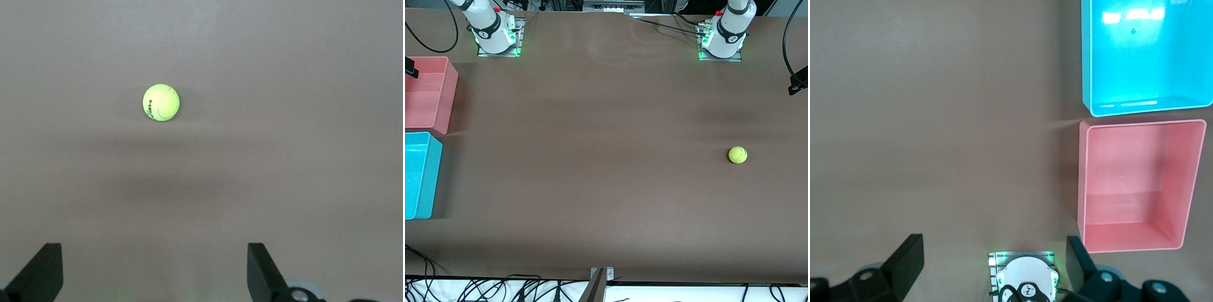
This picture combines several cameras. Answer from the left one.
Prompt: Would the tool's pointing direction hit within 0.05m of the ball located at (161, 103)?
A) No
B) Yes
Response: A)

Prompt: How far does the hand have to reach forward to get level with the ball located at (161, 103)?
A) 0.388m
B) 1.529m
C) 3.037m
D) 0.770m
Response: A)

